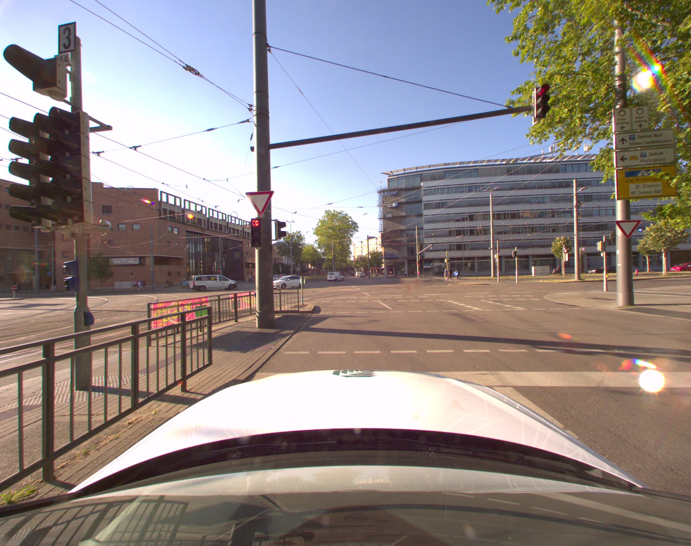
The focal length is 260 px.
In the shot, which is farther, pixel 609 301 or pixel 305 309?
pixel 609 301

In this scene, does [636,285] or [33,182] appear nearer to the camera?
[33,182]

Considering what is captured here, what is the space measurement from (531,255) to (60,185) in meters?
70.2

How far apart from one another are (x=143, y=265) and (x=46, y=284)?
15.3 m

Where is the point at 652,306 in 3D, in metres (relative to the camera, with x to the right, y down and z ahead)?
(11.26, 1.29, 9.64)

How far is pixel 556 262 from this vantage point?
5849 cm

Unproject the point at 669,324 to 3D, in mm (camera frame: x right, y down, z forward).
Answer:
(8711, 1422, 7057)

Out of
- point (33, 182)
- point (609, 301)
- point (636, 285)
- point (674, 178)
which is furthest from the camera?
point (636, 285)

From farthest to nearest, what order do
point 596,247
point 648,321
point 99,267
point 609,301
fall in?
point 99,267 > point 596,247 > point 609,301 > point 648,321

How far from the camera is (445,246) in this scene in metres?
59.2

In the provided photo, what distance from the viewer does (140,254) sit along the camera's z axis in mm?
52696

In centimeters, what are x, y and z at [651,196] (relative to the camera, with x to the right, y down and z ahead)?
(1160, -285, 995)

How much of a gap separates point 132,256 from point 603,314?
225ft

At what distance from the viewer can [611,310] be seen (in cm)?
969

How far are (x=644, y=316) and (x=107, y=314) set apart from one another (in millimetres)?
21093

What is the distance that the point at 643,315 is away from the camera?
8.43 meters

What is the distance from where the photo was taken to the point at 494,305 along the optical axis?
11.4 m

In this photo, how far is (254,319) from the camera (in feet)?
29.7

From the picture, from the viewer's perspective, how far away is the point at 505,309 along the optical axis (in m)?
10.2

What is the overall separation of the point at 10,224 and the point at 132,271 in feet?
76.9

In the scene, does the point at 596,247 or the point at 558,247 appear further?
the point at 558,247

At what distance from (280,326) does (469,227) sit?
59.8 m

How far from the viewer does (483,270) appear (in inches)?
2324
